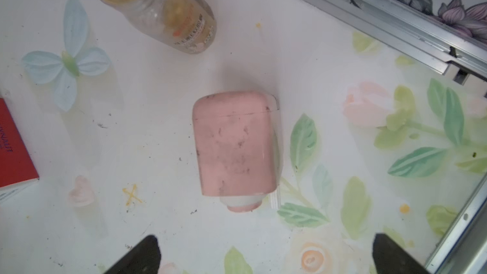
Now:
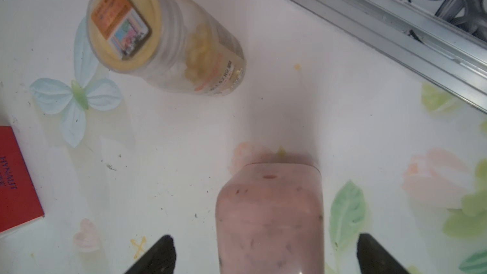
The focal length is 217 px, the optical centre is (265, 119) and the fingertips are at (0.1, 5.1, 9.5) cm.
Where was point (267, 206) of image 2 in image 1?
[229, 102]
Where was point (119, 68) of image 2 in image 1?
[114, 4]
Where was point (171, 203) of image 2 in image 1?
[157, 151]
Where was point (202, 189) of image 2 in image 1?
[184, 136]
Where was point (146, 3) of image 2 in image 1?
out of view
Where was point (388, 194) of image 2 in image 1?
[333, 121]
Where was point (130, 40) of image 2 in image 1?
out of view
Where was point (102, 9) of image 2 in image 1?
out of view
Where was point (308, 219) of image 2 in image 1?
[259, 108]
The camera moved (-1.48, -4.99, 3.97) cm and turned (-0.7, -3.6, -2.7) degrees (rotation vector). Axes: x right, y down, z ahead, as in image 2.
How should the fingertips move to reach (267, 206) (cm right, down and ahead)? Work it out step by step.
Same point in image 1: (229, 102)
Lens distortion: small
With the camera's turn undone = (229, 102) rotated by (0.7, 3.6, 2.7) degrees = (244, 98)
Disparity in y = 98 - 206 = -108 px
Pixels from centre = 98 - 119 = -21 px
Depth = (focal length * move down - pixels from centre * move ahead) / disparity = (217 * (-4.99) - (-21) * 3.97) / (-108) = (-1082.83 - (-83.37)) / (-108) = -999.46 / (-108) = 9.3 cm
Right of the camera: about 0.1 cm
Down from the camera: about 3.4 cm
Offset = (right, down, depth) - fingertips = (0.1, 3.4, 9.3) - (0.1, 5.1, 9.5) = (0.0, -1.7, -0.2) cm
Between the fingers? maybe
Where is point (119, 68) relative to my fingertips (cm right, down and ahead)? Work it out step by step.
Same point in image 1: (114, 4)
Lens distortion: small, but non-square pixels can throw off triangulation
Depth: about 9.4 cm
Right of the camera = (x - centre x) * depth / focal length = (119 - 265) * 9.4 / 217 = -6.3 cm
Down from the camera = (y - centre y) * depth / focal length = (68 - 119) * 9.4 / 217 = -2.2 cm
Offset = (right, down, depth) - fingertips = (-6.3, -2.2, 9.4) - (0.1, 5.1, 9.5) = (-6.4, -7.3, -0.1) cm
Between the fingers? no
